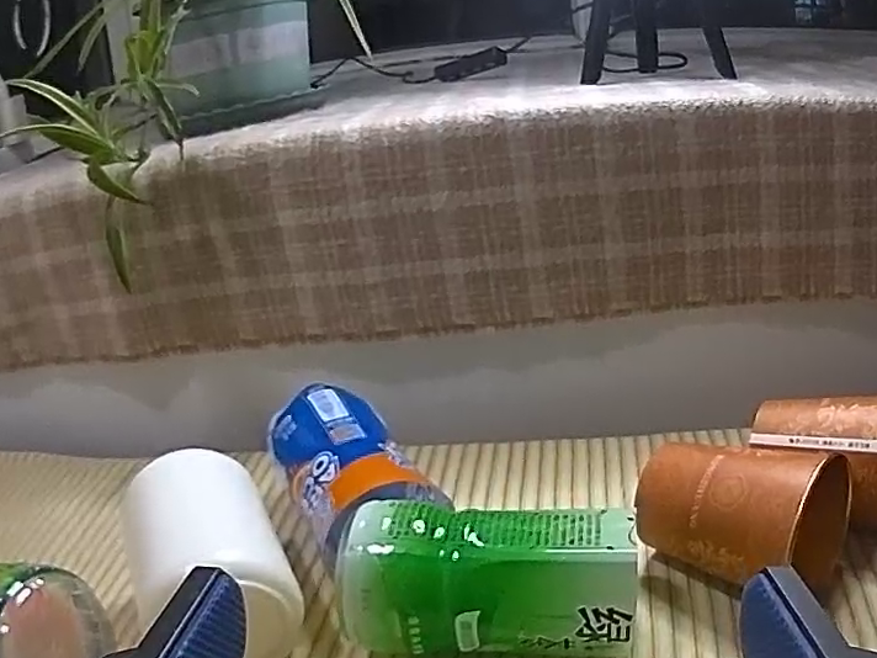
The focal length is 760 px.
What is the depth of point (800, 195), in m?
0.41
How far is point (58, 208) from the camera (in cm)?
43.8
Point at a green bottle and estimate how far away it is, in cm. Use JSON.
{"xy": [429, 578], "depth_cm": 27.5}
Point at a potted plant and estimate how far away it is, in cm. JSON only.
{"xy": [216, 38], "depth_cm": 49.6}
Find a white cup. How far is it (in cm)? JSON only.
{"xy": [196, 507], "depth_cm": 29.9}
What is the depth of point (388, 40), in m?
1.11
